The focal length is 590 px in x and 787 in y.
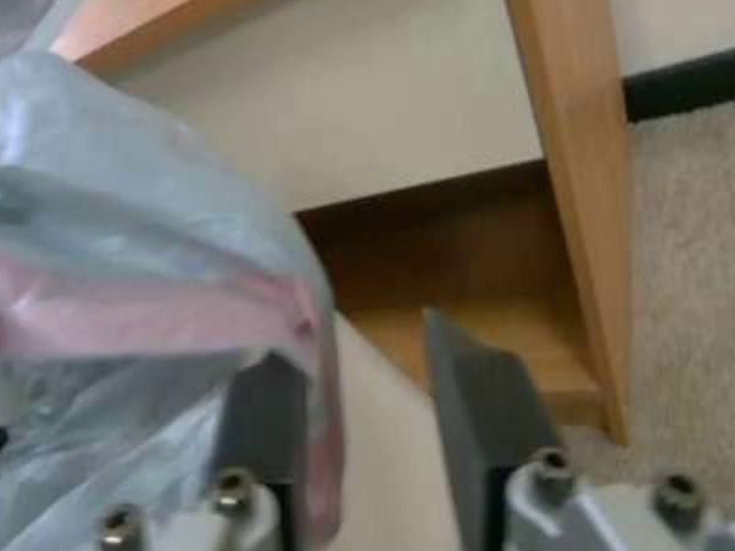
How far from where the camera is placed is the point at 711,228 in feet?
2.250

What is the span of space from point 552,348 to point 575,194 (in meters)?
0.178

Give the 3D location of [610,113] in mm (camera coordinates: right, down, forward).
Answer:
(253, -127, 644)

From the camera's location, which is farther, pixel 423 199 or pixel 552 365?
pixel 423 199

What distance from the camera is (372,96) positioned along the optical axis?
0.441 meters

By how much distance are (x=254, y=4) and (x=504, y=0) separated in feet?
0.544

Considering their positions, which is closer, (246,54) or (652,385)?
(246,54)

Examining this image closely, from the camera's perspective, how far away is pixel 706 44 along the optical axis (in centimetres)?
76.4

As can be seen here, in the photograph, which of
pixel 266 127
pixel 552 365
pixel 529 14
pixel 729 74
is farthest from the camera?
pixel 729 74

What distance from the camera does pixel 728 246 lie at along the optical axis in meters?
0.668

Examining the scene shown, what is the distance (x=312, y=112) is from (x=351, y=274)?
1.067ft

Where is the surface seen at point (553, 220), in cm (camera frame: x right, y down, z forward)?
(20.6, -4.6, 67.8)

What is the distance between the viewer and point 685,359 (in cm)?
61.8

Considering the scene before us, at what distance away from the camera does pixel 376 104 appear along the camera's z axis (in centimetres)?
44.5

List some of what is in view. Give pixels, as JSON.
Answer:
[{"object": "pink hem", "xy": [329, 396]}]

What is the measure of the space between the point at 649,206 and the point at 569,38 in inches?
12.41

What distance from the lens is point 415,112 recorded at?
443 millimetres

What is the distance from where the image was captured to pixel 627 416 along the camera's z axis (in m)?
0.590
